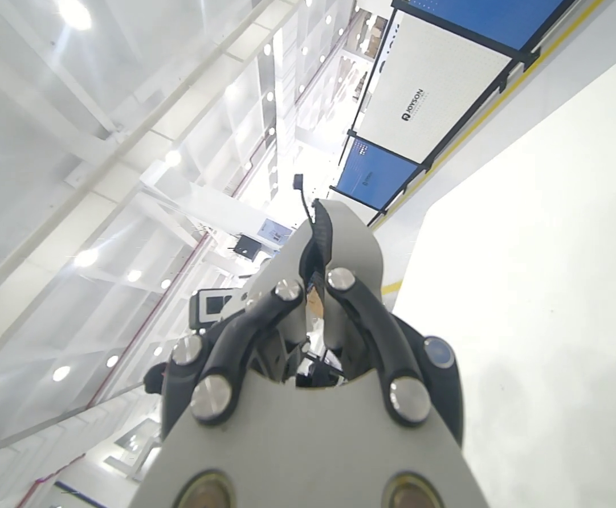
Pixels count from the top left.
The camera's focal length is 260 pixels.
The depth gap between pixel [235, 65] and the farther pixel [40, 452] is 0.69 meters.
Along the viewing axis, pixel [94, 458] lies beyond pixel [245, 99] by 0.70 meters.
The depth at pixel [367, 153] is 2.75 meters.
The estimated depth of pixel [277, 211] from the camera is 5.87 meters.
